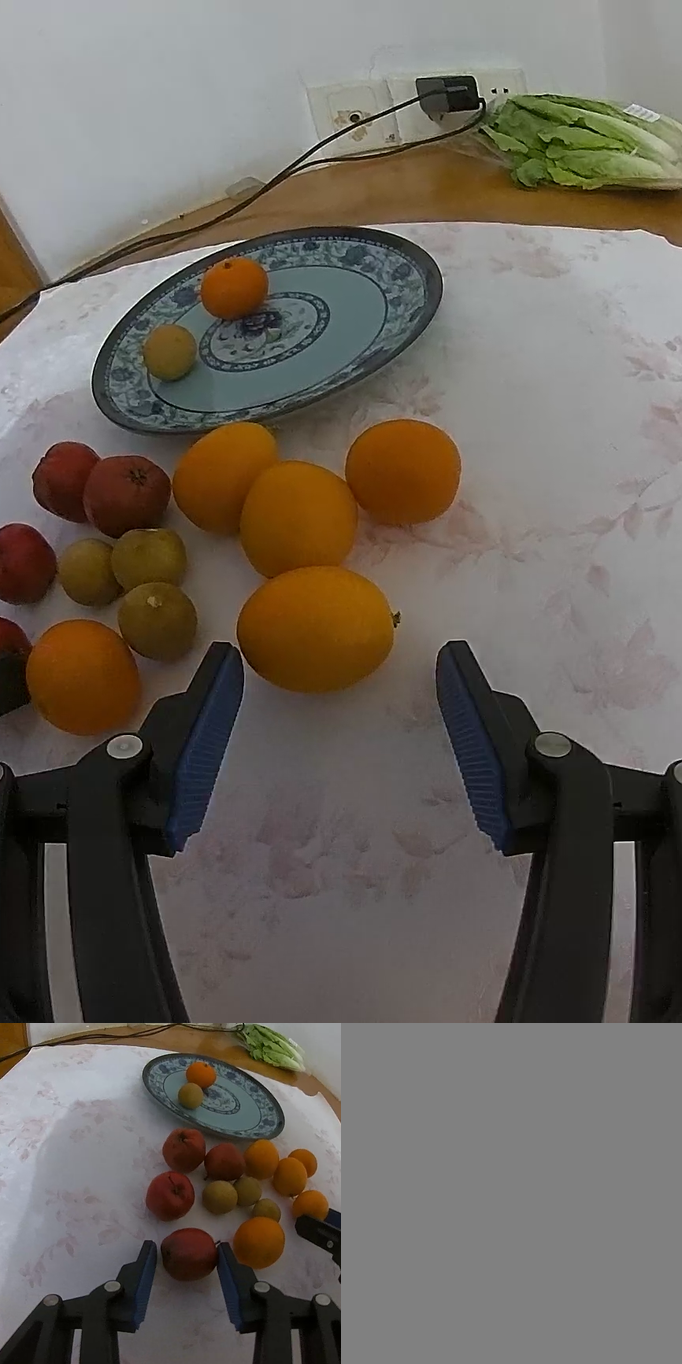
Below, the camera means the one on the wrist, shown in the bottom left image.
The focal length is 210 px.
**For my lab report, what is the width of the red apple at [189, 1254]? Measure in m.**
0.030 meters.

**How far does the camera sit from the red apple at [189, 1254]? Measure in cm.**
10.3 centimeters.

